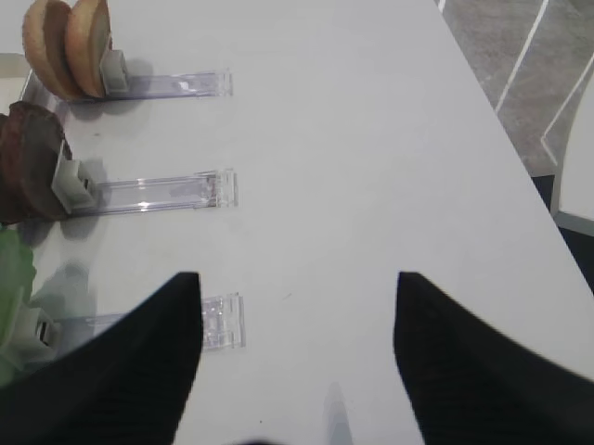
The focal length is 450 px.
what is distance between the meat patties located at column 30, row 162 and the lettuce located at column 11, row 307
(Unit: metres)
Looks like 0.094 m.
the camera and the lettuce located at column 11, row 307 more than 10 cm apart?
Yes
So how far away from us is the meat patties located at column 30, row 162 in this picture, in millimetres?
Depth: 289 mm.
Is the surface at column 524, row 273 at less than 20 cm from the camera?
No
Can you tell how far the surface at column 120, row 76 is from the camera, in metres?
Roughly 0.413 m from the viewpoint.
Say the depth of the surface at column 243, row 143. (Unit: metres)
About 0.406 m from the camera.
